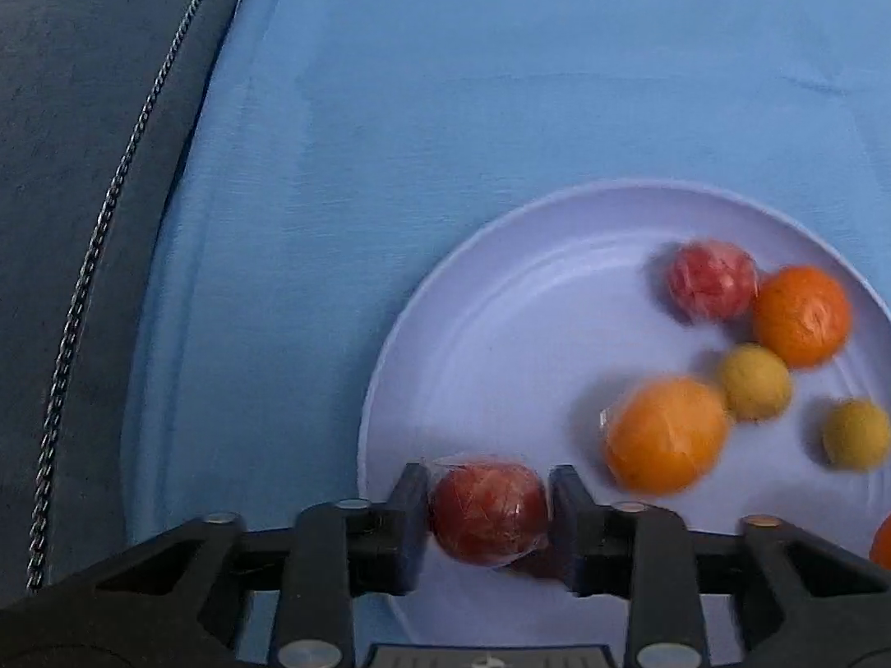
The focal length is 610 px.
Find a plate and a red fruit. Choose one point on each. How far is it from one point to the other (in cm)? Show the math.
Plate: at (509, 354), depth ~ 21.2 cm
Red fruit: at (491, 506), depth ~ 12.9 cm
Offset across the image ~ 3.0 cm
Depth offset = 21.2 - 12.9 = 8.3 cm
Distance = sqrt(offset across the image**2 + depth offset**2) = sqrt(3.0**2 + 8.3**2) = 8.8 cm
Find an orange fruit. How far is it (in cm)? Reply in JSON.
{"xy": [800, 310], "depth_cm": 19.0}
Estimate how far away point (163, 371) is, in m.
0.21
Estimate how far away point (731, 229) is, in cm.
21.6
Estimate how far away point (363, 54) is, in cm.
28.7
